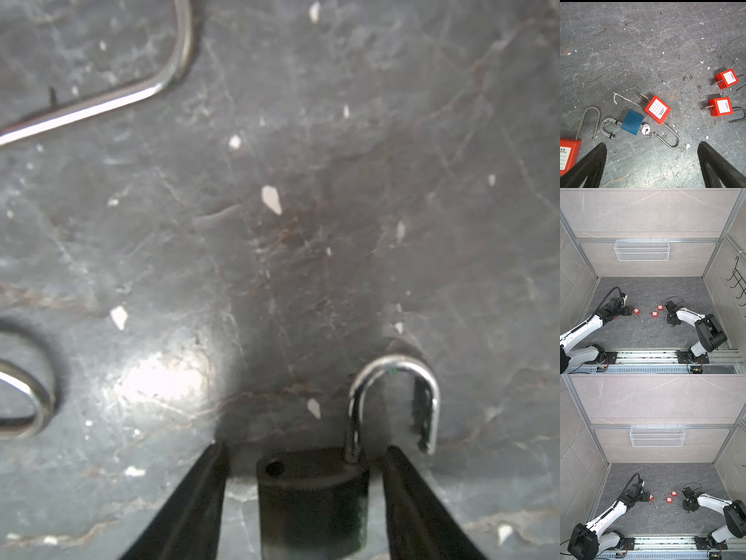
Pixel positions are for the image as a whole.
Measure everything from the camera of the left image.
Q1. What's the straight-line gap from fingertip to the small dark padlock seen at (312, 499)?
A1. 11 millimetres

